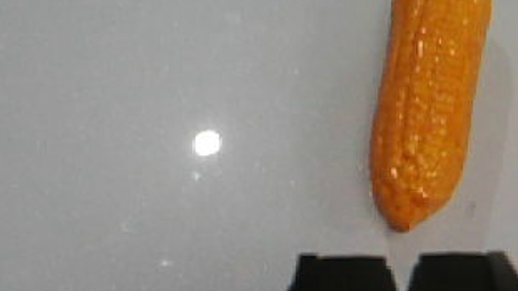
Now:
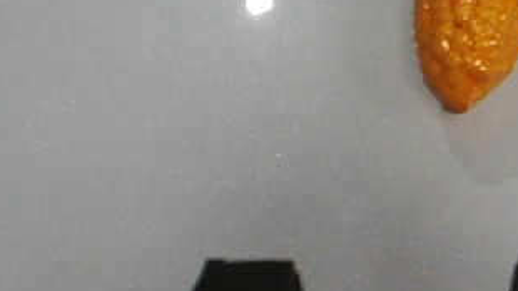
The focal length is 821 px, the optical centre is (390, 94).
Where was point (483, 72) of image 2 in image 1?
[425, 198]
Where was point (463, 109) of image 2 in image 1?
[406, 228]
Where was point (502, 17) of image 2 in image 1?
[443, 153]
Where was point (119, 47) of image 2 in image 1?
[108, 159]
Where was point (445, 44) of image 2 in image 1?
[394, 172]
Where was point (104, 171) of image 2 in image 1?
[82, 266]
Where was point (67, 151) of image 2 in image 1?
[50, 246]
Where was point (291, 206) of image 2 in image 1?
out of view
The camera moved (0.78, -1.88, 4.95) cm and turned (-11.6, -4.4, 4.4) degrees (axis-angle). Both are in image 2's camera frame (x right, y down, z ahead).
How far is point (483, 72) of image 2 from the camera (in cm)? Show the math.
Match in image 1: (425, 198)
Lens distortion: small
Without the rotation = (425, 198) rotated by (11.6, 4.4, -4.4) degrees = (490, 26)
Shift in y = 26 - 72 = -46 px
Pixels from centre = 26 - 94 = -68 px
Depth = (focal length · move down - pixels from centre · move ahead) / shift = (821 · (-1.88) - (-68) · 4.95) / (-46) = (-1543.48 - (-336.6)) / (-46) = -1206.88 / (-46) = 26.2 cm
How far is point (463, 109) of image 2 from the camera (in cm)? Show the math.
Match in image 1: (406, 228)
Lens distortion: small
Without the rotation = (406, 228) rotated by (11.6, 4.4, -4.4) degrees = (473, 57)
Shift in y = 57 - 109 = -52 px
Pixels from centre = 57 - 94 = -37 px
Depth = (focal length · move down - pixels from centre · move ahead) / shift = (821 · (-1.88) - (-37) · 4.95) / (-52) = (-1543.48 - (-183.15)) / (-52) = -1360.33 / (-52) = 26.2 cm
